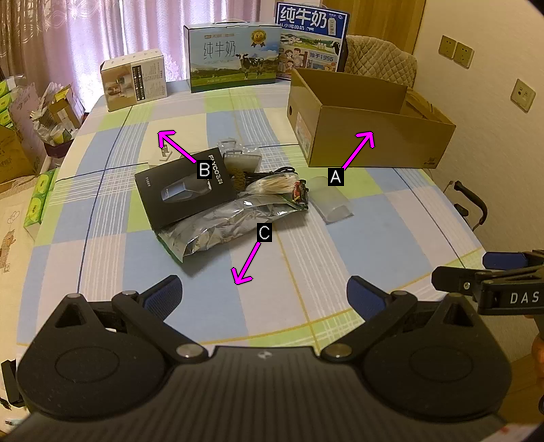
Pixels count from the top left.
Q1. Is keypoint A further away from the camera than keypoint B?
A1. No.

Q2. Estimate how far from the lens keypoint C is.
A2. 11.8 inches.

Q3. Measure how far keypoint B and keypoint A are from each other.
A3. 17.2 inches.

